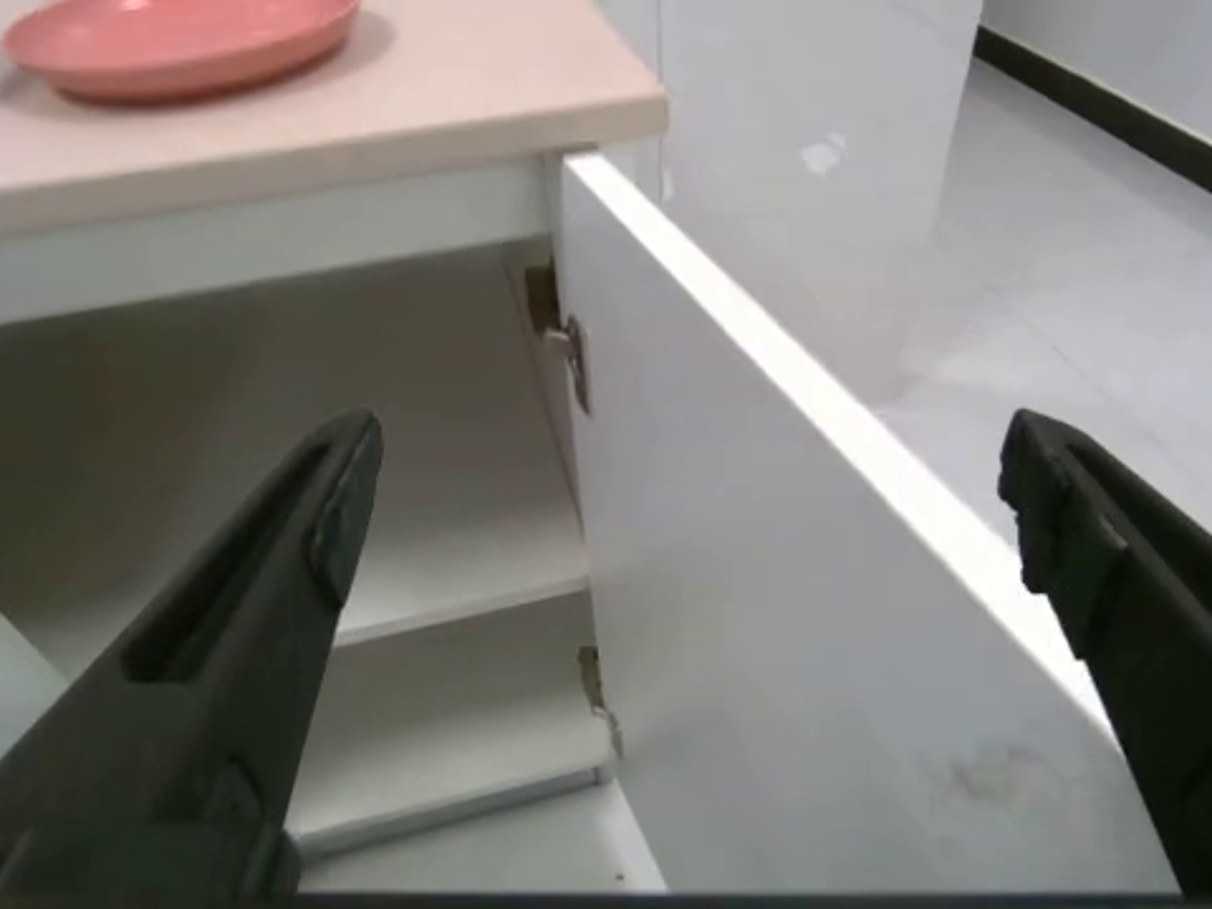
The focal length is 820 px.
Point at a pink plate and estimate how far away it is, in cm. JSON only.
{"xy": [208, 64], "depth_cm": 35.7}
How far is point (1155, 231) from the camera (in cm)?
152.6
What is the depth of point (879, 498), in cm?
21.9
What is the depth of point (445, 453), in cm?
69.8
